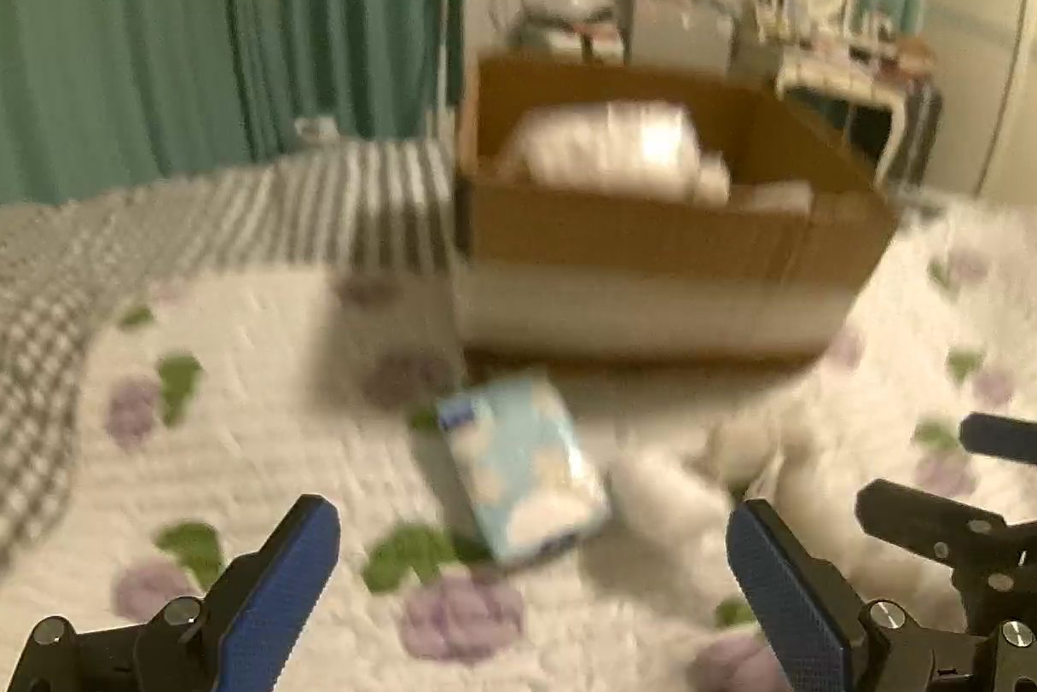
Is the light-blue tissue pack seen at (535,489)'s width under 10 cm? Yes.
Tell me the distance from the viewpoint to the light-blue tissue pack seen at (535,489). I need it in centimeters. 21.0
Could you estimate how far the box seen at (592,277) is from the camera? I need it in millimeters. 209
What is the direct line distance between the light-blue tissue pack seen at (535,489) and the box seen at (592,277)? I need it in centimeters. 8.9
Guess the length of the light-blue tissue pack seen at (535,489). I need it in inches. 3.1
